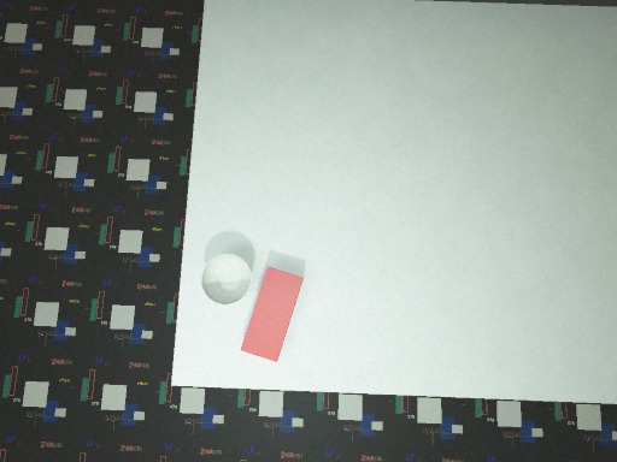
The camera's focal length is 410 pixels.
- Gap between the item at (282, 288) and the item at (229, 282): 2cm
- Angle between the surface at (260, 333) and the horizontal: 0°
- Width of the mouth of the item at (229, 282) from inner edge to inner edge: 10cm
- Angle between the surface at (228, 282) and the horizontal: 1°
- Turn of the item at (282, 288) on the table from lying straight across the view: 73°
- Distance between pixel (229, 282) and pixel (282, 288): 12cm
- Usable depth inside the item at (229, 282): 4cm
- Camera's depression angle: 81°
